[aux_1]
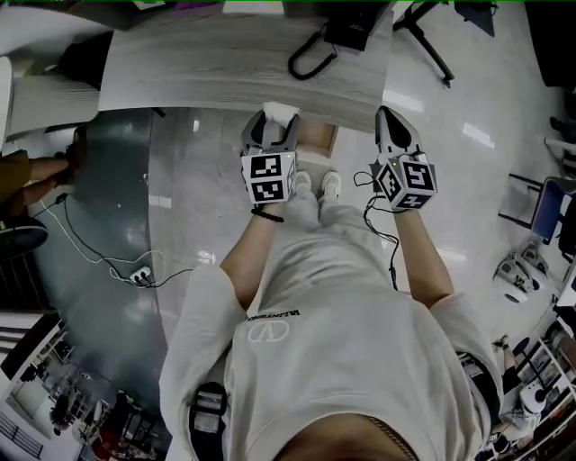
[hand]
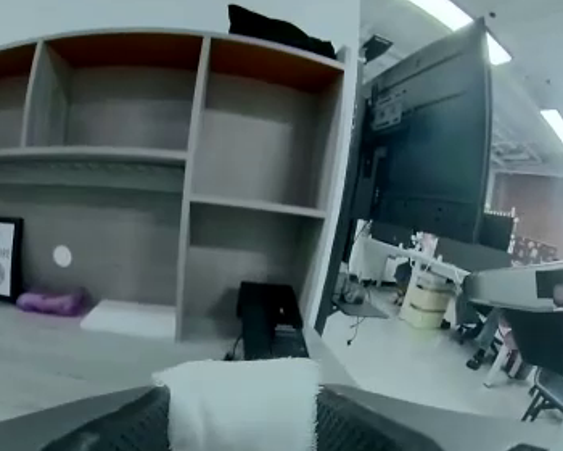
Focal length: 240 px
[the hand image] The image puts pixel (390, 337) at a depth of 2.162 metres.
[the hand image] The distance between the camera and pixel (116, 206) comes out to 0.453 metres.
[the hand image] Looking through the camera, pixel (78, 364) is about 0.259 metres away.
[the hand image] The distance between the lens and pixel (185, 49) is 0.384 metres.
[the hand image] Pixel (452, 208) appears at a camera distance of 0.677 metres.
